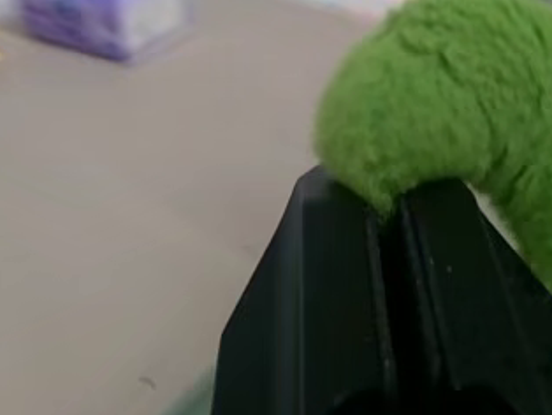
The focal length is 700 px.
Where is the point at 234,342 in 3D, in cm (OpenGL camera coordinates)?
(-0.4, -1.3, -6.7)

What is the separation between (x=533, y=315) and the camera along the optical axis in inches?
2.56

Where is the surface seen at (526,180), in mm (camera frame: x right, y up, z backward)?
(32, 4, -88)

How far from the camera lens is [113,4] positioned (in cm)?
56.2

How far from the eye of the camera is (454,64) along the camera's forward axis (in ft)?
0.262

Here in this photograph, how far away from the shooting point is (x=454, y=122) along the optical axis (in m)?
0.080

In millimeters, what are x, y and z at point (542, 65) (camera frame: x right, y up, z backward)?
(33, 17, -82)

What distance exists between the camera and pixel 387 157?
3.11 inches

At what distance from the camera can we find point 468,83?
0.263 feet

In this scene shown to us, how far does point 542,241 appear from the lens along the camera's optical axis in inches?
3.58

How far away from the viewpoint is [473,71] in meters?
0.080

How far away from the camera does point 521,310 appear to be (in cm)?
6.5
